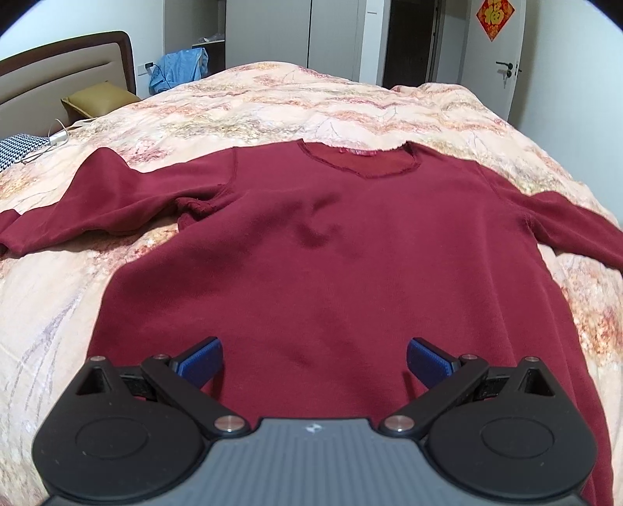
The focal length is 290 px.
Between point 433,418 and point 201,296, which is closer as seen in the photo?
point 433,418

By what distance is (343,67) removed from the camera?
219.8 centimetres

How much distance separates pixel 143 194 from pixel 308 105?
2.004 feet

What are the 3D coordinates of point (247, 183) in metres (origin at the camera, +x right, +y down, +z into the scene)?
(-0.077, -0.098, 0.311)

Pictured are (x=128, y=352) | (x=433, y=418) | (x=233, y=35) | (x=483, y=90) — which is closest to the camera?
(x=433, y=418)

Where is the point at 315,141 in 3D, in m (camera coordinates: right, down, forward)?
(0.001, -0.216, 0.449)

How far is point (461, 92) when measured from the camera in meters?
0.967

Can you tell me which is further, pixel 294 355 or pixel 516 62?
pixel 516 62

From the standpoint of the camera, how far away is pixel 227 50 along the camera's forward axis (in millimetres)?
2126

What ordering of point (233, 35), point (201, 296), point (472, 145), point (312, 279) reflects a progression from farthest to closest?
point (233, 35) > point (472, 145) > point (312, 279) > point (201, 296)

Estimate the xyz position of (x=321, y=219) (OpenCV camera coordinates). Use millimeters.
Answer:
(5, -43, 242)

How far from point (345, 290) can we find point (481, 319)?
0.099 m

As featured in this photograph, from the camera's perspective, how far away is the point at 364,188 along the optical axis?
301mm

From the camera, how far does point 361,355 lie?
15.8cm

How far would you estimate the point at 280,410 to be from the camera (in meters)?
0.134

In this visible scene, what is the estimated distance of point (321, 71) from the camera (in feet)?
7.355

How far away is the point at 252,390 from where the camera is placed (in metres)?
0.140

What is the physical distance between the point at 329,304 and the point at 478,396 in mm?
115

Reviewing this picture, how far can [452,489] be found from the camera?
0.122ft

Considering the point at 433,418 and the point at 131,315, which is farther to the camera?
the point at 131,315

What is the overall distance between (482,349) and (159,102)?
3.831ft

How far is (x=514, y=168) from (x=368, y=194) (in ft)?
1.266

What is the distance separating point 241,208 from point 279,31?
2805mm
